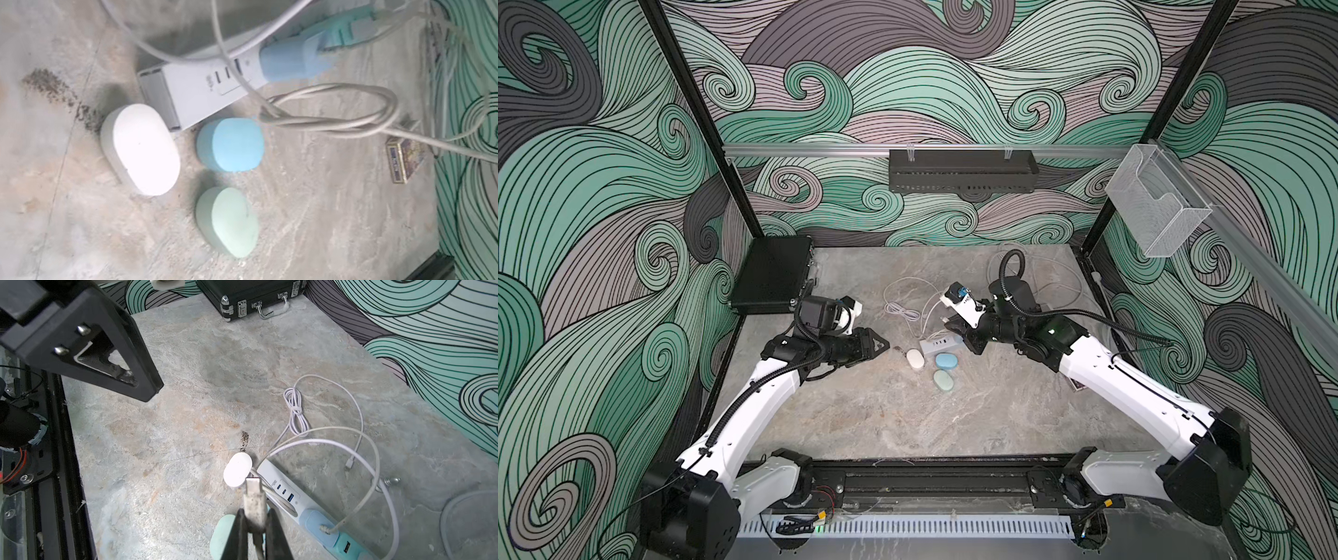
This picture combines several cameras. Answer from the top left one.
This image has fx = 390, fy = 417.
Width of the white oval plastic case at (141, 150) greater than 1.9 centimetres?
yes

